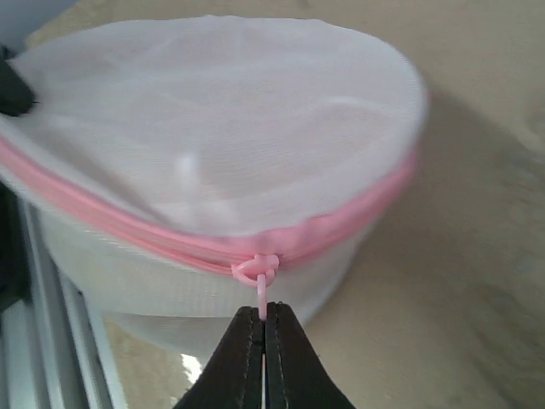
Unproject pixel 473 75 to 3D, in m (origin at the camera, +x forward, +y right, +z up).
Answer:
(0.256, 0.136, 0.087)

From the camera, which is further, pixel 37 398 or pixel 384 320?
pixel 37 398

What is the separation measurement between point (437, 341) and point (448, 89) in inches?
6.50

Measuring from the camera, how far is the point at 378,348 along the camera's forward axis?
19.9 cm

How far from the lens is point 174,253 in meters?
0.10

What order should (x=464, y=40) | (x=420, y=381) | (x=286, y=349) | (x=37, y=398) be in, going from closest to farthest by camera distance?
(x=286, y=349)
(x=420, y=381)
(x=37, y=398)
(x=464, y=40)

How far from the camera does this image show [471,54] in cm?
26.4

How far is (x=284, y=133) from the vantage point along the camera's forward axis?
145 millimetres

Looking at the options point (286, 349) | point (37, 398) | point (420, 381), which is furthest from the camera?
point (37, 398)

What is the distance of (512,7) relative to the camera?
0.892ft

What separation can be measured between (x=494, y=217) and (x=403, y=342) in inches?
3.39

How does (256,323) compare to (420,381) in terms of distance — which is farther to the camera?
(420,381)

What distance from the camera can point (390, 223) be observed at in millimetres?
227

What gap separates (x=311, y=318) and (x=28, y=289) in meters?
0.22

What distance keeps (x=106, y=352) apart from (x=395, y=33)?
31.4cm

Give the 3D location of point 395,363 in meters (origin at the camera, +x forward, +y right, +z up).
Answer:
(0.194, 0.063, -0.080)

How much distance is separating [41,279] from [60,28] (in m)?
0.34

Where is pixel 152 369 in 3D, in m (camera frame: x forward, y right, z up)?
(0.229, -0.073, -0.101)

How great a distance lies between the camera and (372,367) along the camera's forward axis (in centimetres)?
19.6

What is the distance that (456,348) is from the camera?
0.19 m

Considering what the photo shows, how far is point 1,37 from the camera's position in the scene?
503 millimetres

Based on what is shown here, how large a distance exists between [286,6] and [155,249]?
1.045 ft

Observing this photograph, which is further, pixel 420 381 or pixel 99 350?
pixel 99 350
